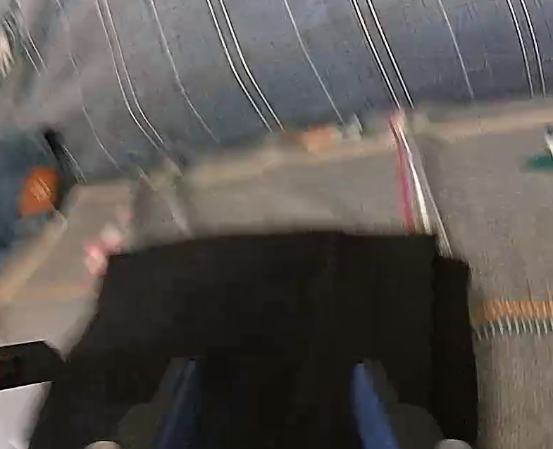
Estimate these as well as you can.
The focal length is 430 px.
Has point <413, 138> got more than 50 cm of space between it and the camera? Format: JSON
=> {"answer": false}
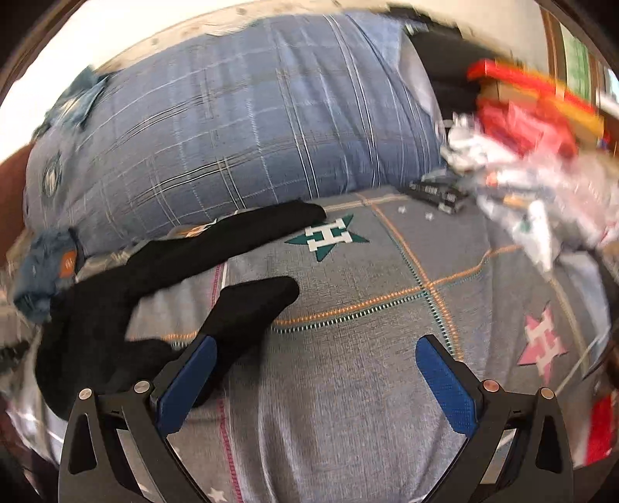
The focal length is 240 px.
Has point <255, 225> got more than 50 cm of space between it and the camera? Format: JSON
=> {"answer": false}
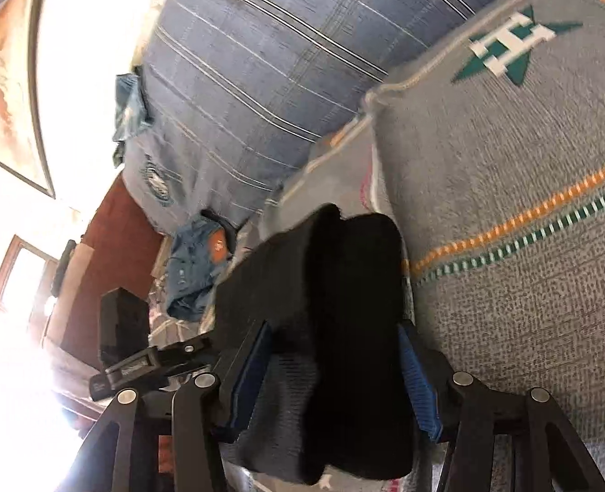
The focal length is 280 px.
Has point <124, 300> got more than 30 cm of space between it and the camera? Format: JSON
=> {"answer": false}
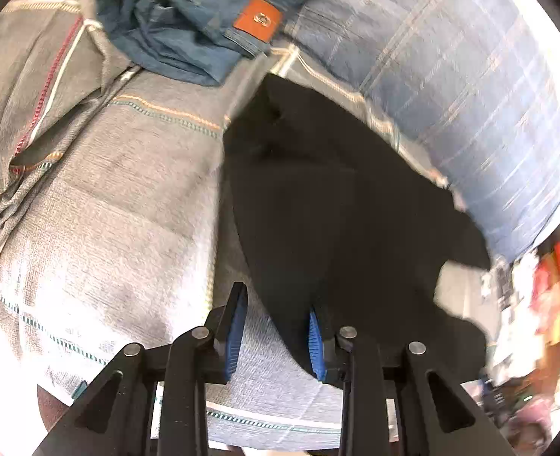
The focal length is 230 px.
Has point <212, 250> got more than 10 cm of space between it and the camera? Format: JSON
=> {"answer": true}
